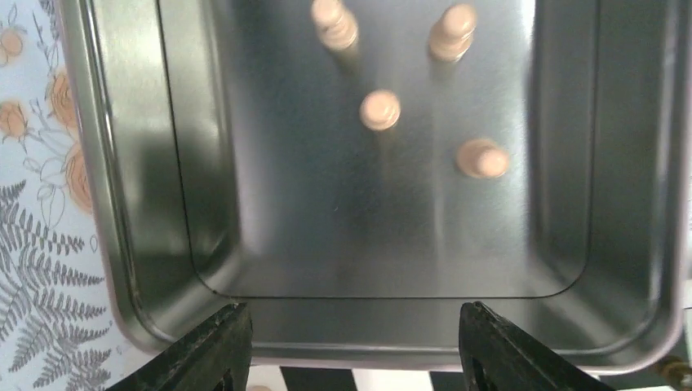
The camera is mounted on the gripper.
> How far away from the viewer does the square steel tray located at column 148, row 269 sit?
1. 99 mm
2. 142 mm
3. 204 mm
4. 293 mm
2
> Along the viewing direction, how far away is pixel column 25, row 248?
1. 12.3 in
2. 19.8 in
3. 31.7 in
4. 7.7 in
4
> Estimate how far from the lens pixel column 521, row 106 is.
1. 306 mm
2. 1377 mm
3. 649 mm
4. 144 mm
4
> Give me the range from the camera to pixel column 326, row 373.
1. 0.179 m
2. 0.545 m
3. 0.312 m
1
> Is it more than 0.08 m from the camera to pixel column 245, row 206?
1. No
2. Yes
2
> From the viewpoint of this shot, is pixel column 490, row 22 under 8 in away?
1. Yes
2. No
1
